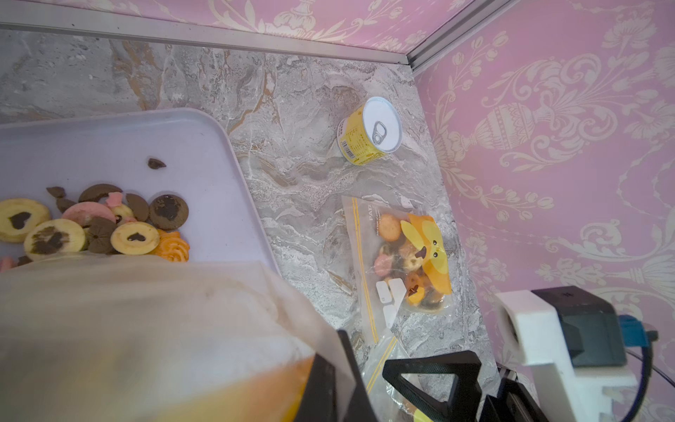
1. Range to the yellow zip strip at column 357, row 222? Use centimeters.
34.6 centimeters
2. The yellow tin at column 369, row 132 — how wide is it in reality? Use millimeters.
67 millimeters
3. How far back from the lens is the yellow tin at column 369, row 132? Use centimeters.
31.1 centimeters
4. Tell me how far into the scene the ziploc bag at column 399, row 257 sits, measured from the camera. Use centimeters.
35.8 centimeters
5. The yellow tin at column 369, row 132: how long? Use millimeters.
94 millimeters
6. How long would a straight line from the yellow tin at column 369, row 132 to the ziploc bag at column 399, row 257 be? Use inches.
7.0 inches
